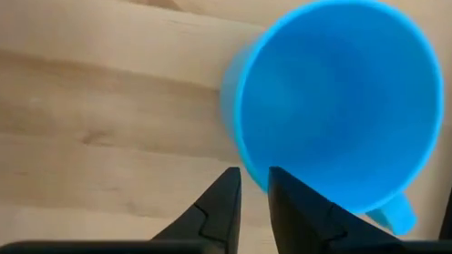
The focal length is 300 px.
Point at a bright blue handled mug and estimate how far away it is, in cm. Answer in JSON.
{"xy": [333, 90], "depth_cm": 18.7}
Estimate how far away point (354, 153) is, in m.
0.167
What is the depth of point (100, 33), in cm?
18.1
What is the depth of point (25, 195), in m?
0.190
